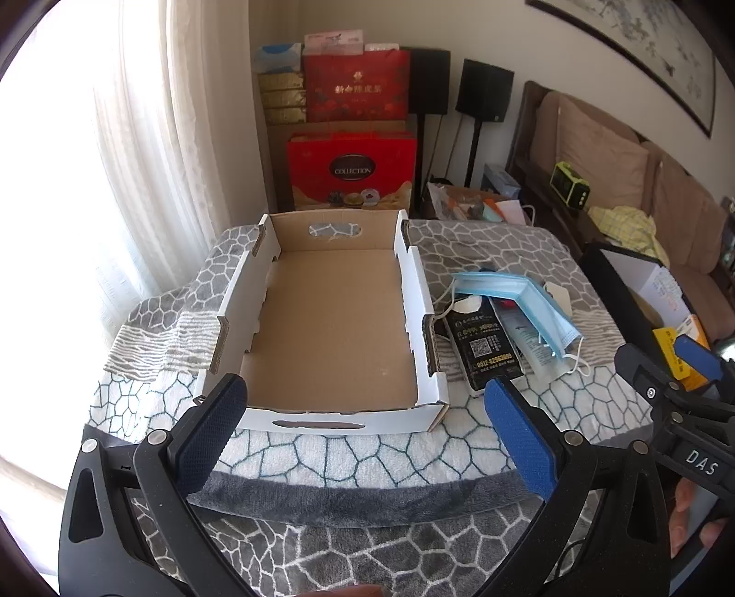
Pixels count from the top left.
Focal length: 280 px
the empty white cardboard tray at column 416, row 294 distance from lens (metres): 0.260
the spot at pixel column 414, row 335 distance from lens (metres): 0.258
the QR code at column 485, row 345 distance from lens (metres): 0.244
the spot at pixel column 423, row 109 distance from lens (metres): 0.712
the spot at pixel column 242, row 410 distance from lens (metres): 0.098
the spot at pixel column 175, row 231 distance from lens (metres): 0.407
